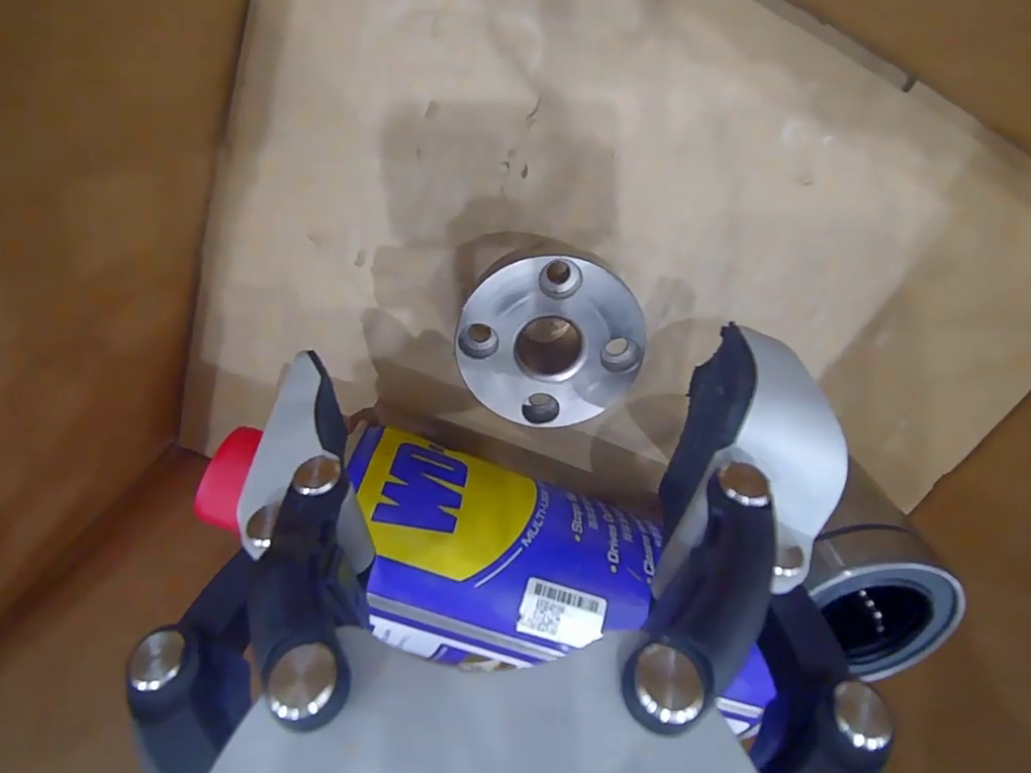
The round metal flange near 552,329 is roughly 5.6 cm across.
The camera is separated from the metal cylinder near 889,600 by 12.3 cm.
